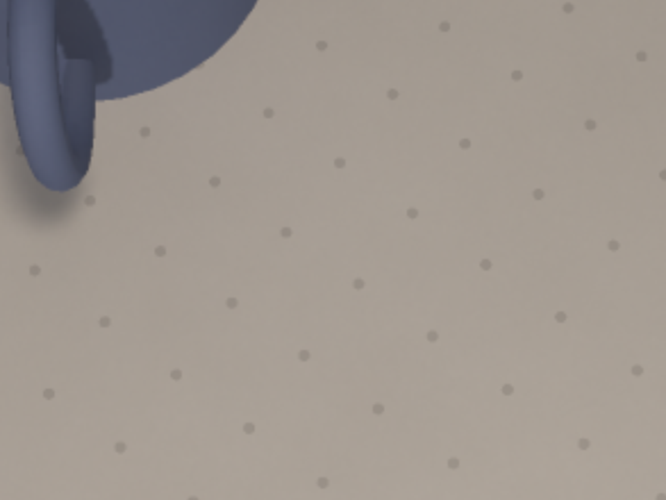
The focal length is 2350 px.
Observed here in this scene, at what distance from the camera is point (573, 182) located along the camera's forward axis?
21.62 inches

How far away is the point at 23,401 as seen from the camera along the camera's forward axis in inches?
21.26

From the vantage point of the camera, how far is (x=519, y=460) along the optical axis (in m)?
0.53

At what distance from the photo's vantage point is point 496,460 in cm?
53.3
